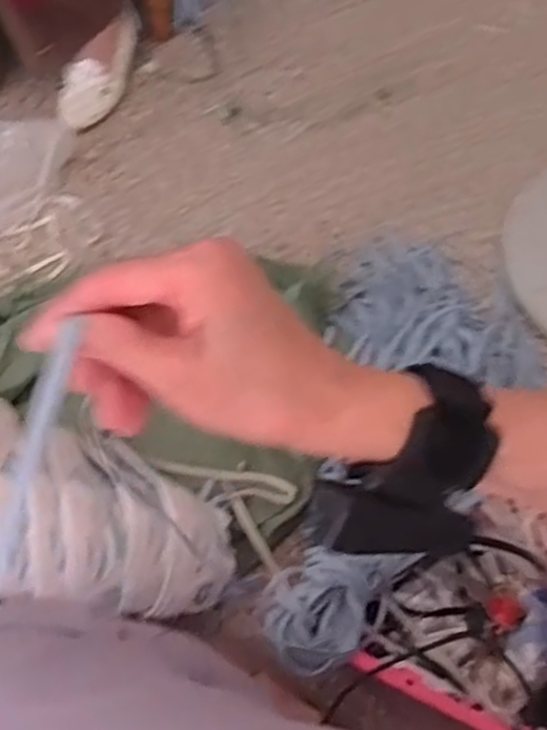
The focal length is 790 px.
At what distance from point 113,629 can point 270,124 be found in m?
0.99

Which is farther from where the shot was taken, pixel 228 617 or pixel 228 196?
pixel 228 196

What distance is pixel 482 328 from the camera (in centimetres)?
110.5

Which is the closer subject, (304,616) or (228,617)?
(304,616)

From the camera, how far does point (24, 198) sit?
45.89 inches

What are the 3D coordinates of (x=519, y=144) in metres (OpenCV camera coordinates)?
(0.406, -0.372, 1.422)

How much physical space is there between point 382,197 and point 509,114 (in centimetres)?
36.9

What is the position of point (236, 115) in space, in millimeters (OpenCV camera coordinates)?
(-68, -423, 1353)

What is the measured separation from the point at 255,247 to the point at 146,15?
47.3 cm

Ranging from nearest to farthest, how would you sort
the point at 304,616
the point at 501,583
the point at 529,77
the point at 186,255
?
1. the point at 186,255
2. the point at 304,616
3. the point at 501,583
4. the point at 529,77

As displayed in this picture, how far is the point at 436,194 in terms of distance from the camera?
4.066ft

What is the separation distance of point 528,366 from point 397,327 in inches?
6.79

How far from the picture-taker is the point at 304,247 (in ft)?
3.95

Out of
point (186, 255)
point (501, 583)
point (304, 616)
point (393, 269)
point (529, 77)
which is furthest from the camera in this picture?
point (529, 77)

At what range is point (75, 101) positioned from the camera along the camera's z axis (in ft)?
4.06

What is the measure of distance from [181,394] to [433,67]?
1.30 meters

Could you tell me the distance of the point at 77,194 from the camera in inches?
47.43

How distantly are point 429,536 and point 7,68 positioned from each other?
3.882 ft

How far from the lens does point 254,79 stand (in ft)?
4.63

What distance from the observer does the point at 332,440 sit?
0.33 m

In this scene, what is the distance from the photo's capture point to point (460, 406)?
1.078 ft

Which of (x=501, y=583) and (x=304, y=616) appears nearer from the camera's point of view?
(x=304, y=616)

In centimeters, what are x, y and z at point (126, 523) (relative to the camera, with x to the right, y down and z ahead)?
(-15.0, 16.1, 78.4)
